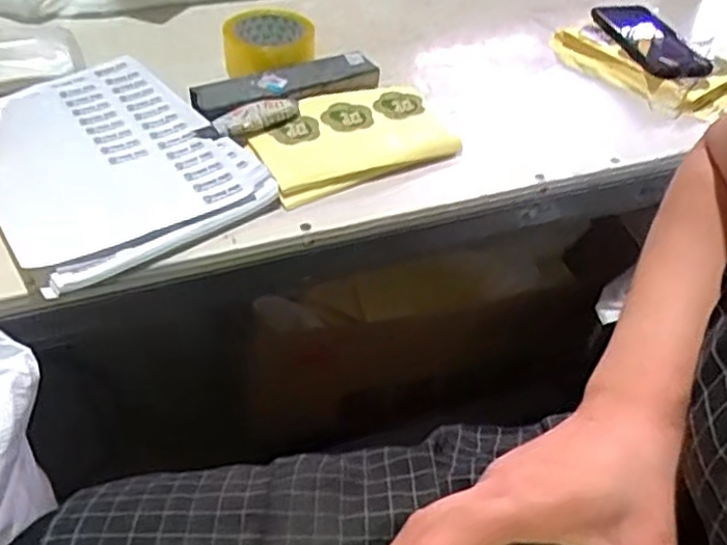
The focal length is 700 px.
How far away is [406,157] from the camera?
2.259 ft

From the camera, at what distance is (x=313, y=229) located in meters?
0.614

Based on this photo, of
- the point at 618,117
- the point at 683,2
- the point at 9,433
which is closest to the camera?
the point at 9,433

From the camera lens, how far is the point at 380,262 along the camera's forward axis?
2.223 ft

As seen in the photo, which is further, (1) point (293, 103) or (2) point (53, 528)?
(1) point (293, 103)

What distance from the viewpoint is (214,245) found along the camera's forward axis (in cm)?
60.2

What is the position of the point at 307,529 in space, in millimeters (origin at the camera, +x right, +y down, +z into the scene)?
(-32, 148, 412)

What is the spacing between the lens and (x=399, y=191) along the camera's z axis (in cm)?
67.5

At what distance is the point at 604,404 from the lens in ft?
1.240

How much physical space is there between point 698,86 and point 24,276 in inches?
28.21

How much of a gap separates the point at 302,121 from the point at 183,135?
0.390 feet

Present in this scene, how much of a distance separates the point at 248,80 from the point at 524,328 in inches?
20.92

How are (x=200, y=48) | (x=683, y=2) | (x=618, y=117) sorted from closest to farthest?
(x=618, y=117) < (x=200, y=48) < (x=683, y=2)

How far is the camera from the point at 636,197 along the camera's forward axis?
74.9 centimetres

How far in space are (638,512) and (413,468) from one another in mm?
152

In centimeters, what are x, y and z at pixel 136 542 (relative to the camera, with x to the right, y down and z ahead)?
(-12.5, 14.9, 39.7)

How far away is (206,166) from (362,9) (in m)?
0.391

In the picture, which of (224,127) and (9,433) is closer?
(9,433)

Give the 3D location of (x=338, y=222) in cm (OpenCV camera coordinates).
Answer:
(-2.3, -4.5, 62.6)

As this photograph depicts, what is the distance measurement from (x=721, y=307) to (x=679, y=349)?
0.068 m

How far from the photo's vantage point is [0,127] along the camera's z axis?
667 millimetres

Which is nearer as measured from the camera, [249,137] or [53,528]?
[53,528]

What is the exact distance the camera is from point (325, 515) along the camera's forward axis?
42.1cm
